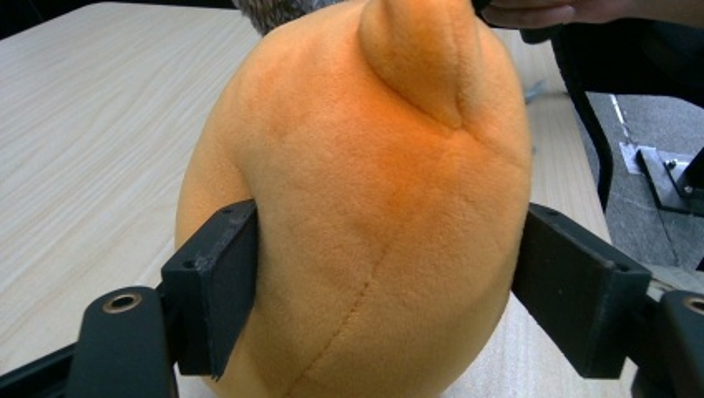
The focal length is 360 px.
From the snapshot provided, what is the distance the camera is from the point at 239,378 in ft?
0.302

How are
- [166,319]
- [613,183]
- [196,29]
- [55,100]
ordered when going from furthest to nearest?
[613,183], [196,29], [55,100], [166,319]

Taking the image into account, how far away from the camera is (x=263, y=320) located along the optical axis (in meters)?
0.086

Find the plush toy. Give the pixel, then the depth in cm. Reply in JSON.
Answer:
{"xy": [366, 216], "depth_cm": 7.3}

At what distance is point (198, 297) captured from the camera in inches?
2.54

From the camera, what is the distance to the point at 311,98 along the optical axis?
0.076 m

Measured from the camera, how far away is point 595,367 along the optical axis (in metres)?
0.070

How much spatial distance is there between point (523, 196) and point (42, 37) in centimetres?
55.5

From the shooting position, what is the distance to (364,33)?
0.236ft

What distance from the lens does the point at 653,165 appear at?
1.153 m

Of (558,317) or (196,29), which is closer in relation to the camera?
(558,317)

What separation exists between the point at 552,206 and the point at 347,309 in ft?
0.582

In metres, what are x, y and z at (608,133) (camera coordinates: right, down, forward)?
(0.927, -0.238, 1.292)

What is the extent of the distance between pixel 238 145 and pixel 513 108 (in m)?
0.063

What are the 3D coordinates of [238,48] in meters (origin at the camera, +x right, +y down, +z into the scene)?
(-0.119, -0.157, 0.374)

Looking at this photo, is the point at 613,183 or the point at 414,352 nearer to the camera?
the point at 414,352

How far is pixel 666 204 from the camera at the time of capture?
1.030 metres

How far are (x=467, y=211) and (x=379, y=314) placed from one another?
1.09 inches
